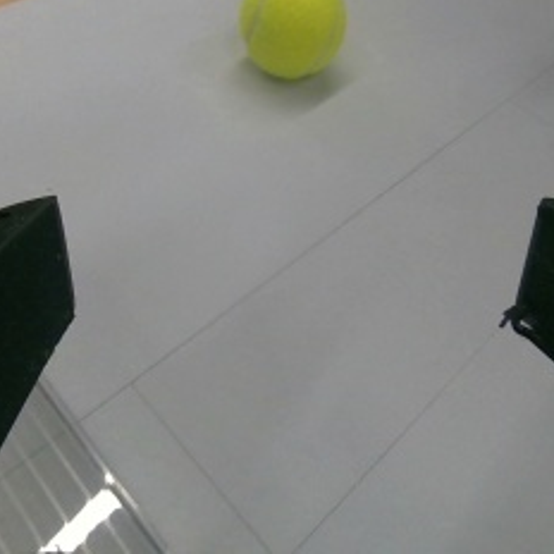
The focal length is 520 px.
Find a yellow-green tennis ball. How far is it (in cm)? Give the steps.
Pixel: (292, 10)
Edges: (242, 29), (345, 29)
Size in pixels = 345 - 242 = 103 px
Physical size ~ 6.2 cm
Distance = focal length * physical size / size in pixels = 520 * 6.2 / 103 = 31.3 cm
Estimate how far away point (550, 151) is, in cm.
32.5
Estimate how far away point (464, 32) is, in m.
0.395
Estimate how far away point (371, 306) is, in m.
0.250
